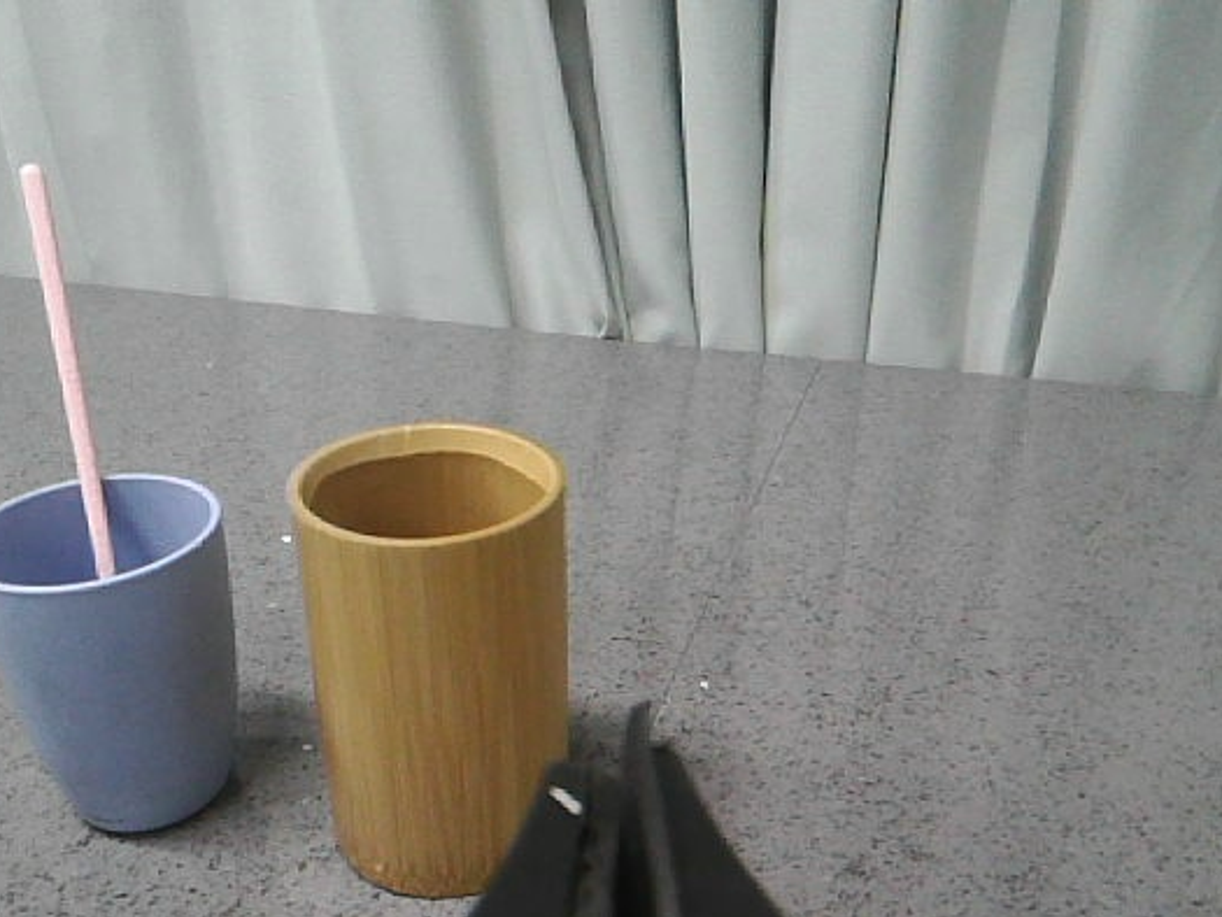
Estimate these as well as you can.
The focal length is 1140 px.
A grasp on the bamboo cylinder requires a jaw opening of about 7.7 centimetres.
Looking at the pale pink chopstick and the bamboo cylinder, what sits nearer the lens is the bamboo cylinder.
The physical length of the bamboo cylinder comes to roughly 15.1 centimetres.
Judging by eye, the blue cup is 34.6 centimetres from the camera.
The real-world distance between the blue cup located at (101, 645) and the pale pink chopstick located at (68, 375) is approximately 10.4 centimetres.
